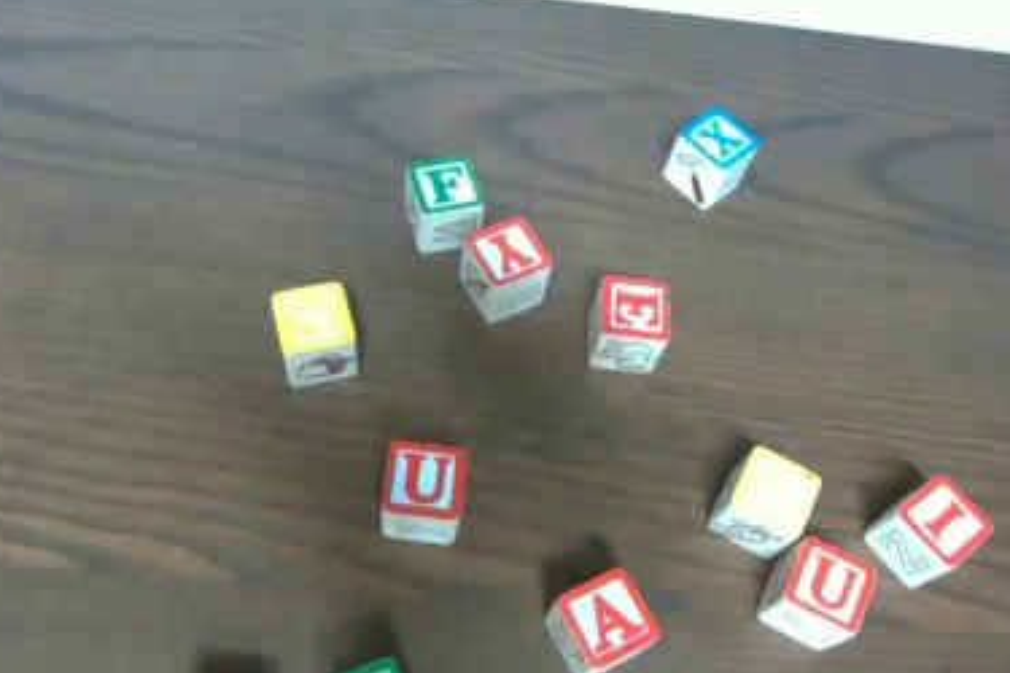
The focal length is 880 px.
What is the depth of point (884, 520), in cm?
35.8
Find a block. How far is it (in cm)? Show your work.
Pixel: (604, 631)
Opposite edges: (557, 648), (642, 601)
Size in the image = √((642 - 557)² + (648 - 601)²) = 97 px
Actual size ≈ 3.7 cm
Distance from the camera = focal length × actual size / size in the image = 880 × 3.7 / 97 = 33.6 cm
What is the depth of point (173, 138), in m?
0.43
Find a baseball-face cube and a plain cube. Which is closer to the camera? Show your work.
Baseball-face cube: at (505, 267), depth ≈ 38.0 cm
Plain cube: at (760, 512), depth ≈ 34.4 cm
Depths: 34.4 < 38.0
Closer to the camera: plain cube
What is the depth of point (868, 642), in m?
0.36
